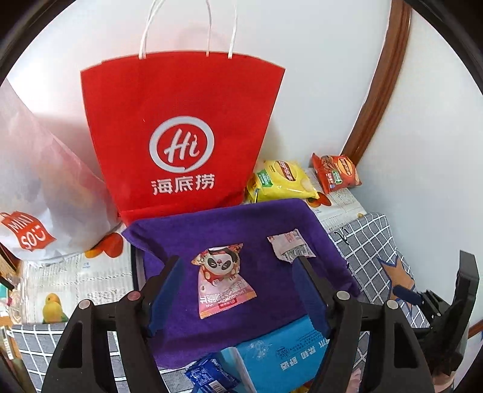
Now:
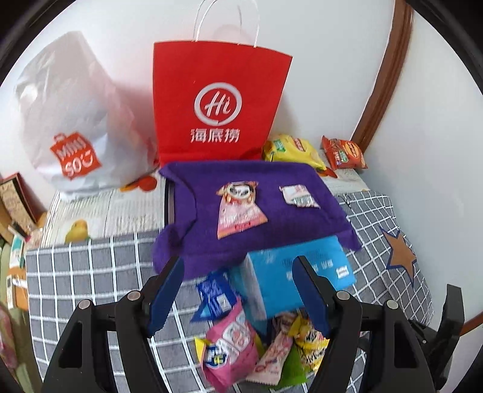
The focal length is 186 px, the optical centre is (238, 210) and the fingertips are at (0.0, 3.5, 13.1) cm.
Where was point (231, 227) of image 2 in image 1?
[215, 306]
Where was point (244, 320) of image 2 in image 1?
out of view
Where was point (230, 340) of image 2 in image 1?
out of view
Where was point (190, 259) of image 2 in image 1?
[171, 356]
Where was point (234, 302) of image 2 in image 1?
[228, 386]
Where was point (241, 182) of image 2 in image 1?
[220, 248]
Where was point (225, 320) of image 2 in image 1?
out of view
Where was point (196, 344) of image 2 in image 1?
out of view
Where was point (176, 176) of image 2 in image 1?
[142, 242]
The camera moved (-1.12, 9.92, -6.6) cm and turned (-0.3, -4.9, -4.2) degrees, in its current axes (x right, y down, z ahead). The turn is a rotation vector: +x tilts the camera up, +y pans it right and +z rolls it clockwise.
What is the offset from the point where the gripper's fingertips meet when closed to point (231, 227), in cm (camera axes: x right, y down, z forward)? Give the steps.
Same point in image 1: (215, 306)
Lens distortion: too large to triangulate
Depth ≈ 29.5 cm
Right of the camera ≈ -1.0 cm
Down from the camera ≈ 2.8 cm
From the fingertips = (right, down, depth) − fingertips = (-1.0, 2.8, 29.5) − (0.0, 3.5, 13.1) = (-1.0, -0.7, 16.4) cm
Between the fingers? no
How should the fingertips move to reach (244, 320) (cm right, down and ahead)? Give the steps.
Same point in image 1: out of view, so can't triangulate
Depth ≈ 16.6 cm
Right of the camera ≈ 0.7 cm
Down from the camera ≈ 11.2 cm
From the fingertips = (right, down, depth) − fingertips = (0.7, 11.2, 16.6) − (0.0, 3.5, 13.1) = (0.7, 7.7, 3.5) cm
Between the fingers? no
